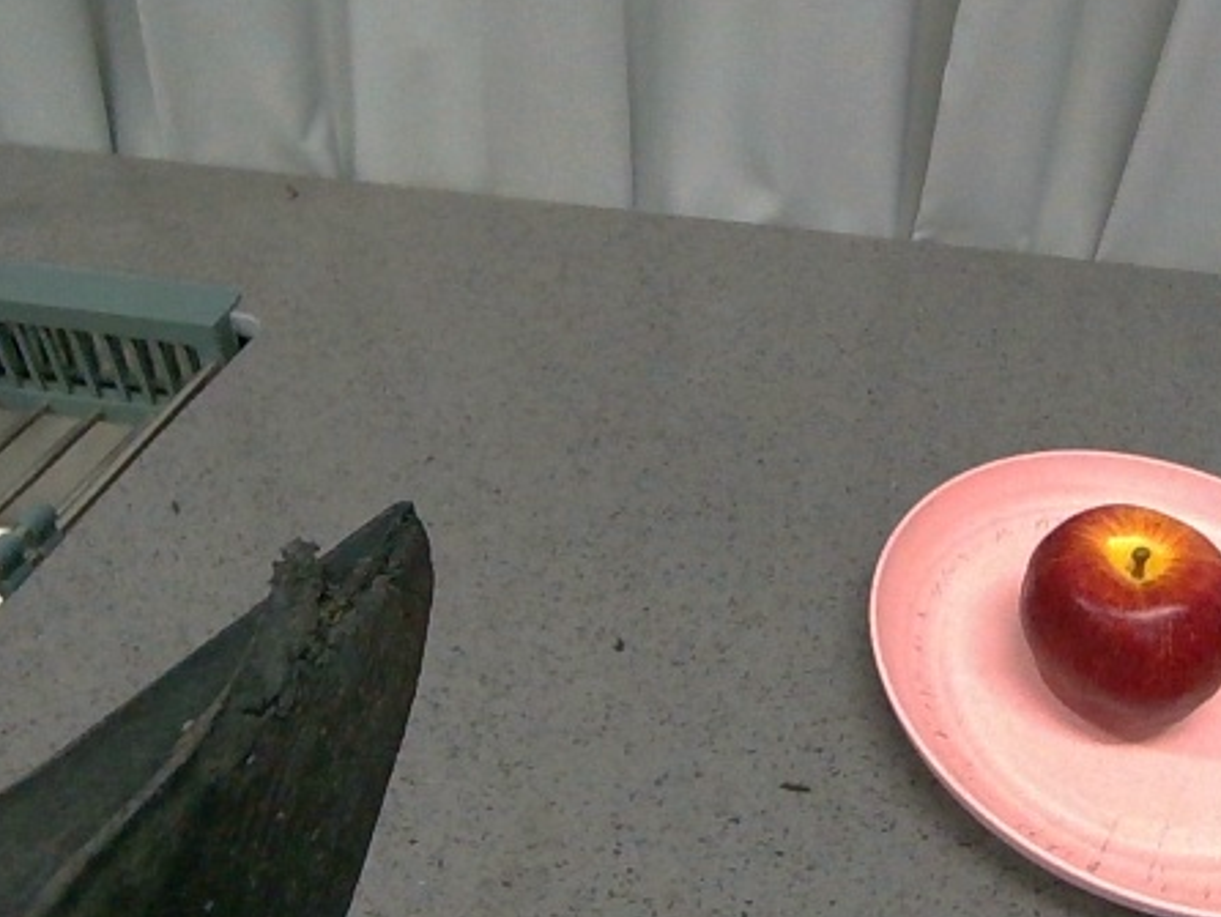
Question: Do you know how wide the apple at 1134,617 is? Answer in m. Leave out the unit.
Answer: 0.080

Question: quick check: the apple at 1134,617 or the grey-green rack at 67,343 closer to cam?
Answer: apple

